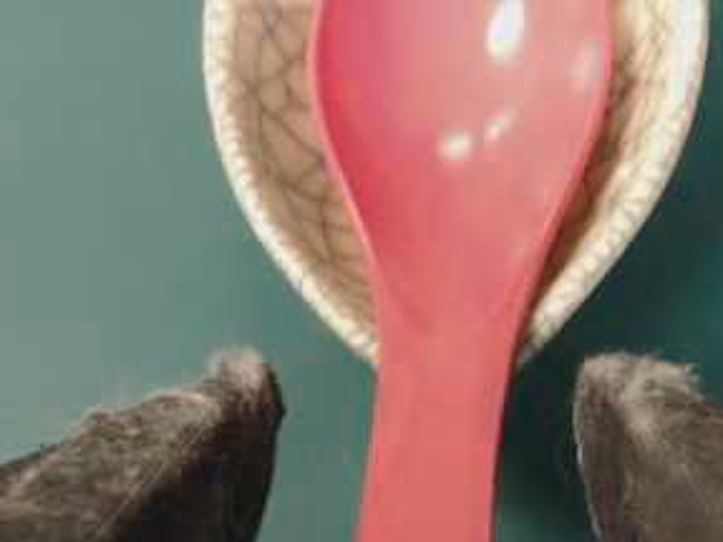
Do you see a spoon anywhere? Yep.
